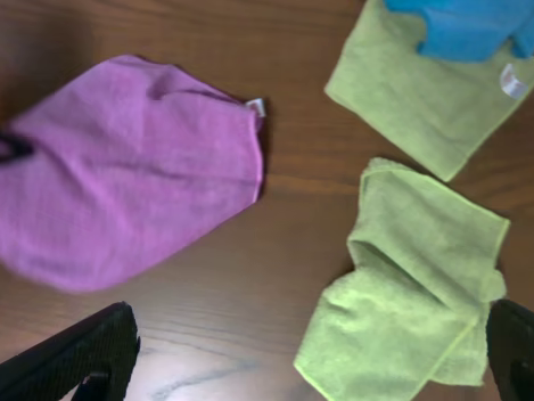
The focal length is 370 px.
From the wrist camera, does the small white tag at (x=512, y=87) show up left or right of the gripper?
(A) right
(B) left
(A) right
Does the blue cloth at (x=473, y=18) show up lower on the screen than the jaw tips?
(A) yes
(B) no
(B) no
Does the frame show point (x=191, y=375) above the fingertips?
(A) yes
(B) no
(B) no
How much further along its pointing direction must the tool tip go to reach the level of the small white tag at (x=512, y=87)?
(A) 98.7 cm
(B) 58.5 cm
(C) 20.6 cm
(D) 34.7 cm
(D) 34.7 cm
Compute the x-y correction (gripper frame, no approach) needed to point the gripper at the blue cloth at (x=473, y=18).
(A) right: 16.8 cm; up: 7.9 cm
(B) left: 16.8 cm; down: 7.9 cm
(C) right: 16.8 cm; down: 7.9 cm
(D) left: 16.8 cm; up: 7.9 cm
(A) right: 16.8 cm; up: 7.9 cm
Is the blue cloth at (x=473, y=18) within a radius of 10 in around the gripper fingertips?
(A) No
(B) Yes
(A) No
